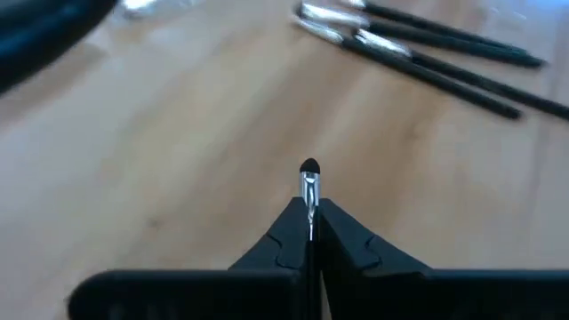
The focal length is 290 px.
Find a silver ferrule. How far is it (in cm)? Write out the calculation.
Pixel: (370, 39)
Endpoints: (356, 33), (412, 56)
Apparent size = sqrt((412 - 356)^2 + (56 - 33)^2) = 61 px
Physical size ≈ 3.6 cm
Depth = focal length * physical size / apparent size = 290 * 3.6 / 61 = 17.1 cm
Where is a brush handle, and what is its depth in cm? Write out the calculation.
Pixel: (402, 65)
Endpoints: (344, 40), (520, 116)
Apparent size = sqrt((520 - 344)^2 + (116 - 40)^2) = 192 px
Physical size ≈ 10.0 cm
Depth = focal length * physical size / apparent size = 290 * 10.0 / 192 = 15.1 cm
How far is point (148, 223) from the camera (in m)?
0.11
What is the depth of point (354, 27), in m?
0.18
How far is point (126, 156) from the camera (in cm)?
12.8
